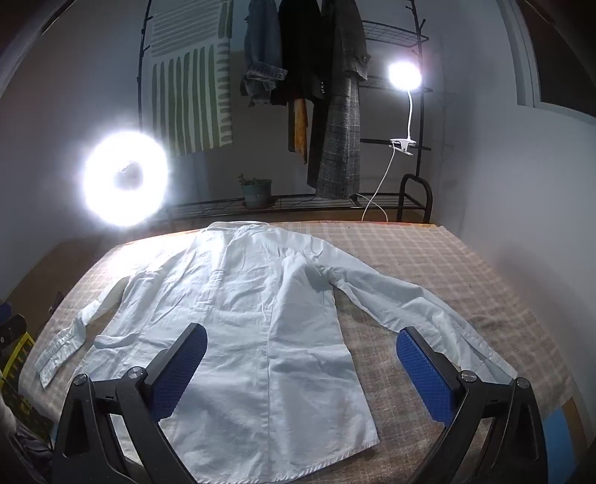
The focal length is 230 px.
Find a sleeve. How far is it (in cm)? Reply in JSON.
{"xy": [398, 305], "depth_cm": 35.8}
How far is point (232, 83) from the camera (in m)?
0.840
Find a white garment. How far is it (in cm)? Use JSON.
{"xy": [272, 406], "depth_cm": 22.1}
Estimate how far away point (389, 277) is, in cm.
39.4
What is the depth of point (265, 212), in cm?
103.5
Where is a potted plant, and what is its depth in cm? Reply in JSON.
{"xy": [255, 190], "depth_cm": 99.9}
